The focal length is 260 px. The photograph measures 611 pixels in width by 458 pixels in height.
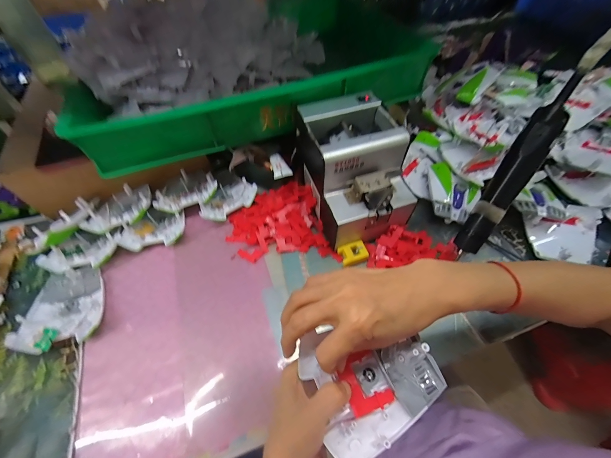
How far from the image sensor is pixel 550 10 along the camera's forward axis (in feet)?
2.48

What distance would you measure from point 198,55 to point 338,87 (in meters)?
0.23

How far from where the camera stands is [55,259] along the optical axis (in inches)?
15.27

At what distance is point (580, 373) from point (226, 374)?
1062mm

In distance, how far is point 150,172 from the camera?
0.47m

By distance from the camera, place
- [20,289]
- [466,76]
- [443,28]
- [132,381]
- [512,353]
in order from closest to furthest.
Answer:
1. [132,381]
2. [20,289]
3. [466,76]
4. [443,28]
5. [512,353]

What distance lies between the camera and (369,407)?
0.693ft

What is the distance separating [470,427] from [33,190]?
2.398 ft

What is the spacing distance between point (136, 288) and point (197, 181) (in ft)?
0.70

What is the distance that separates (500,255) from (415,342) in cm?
27.2

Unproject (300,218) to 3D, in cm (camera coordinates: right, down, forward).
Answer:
(-0.8, -1.7, 41.2)

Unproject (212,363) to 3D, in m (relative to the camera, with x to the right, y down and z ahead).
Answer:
(-0.117, 0.169, 0.328)

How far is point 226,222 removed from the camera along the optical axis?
0.44m

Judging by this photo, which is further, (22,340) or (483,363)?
(483,363)

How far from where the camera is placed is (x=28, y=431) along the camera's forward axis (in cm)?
29.3

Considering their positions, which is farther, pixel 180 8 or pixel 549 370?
pixel 549 370

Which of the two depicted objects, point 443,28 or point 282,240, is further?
point 443,28

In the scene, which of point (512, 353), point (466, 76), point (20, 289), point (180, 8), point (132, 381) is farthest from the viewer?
point (512, 353)

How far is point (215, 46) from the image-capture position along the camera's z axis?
425mm

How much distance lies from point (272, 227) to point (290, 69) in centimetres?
31.9

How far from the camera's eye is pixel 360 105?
37.9cm

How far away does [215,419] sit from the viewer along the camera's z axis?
0.29 m

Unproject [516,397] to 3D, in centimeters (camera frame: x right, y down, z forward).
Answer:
(75.5, 60.3, 93.4)
